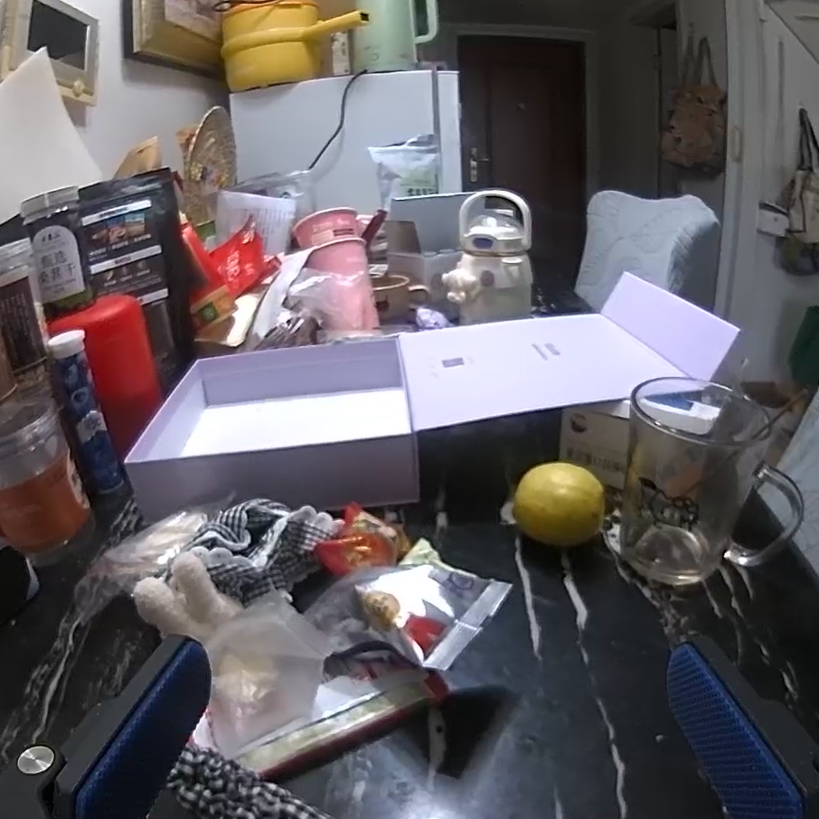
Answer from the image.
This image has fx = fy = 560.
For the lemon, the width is six centimetres.
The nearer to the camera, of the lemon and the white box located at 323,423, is the lemon.
